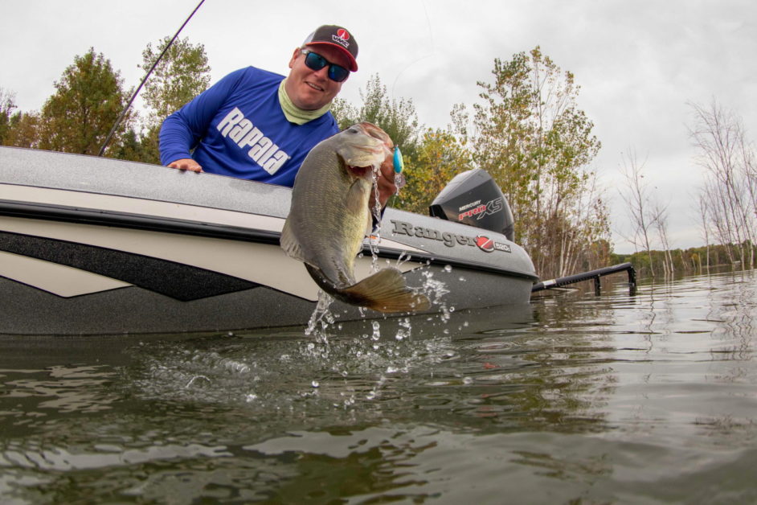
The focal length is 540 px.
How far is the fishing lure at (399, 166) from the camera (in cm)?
225.0
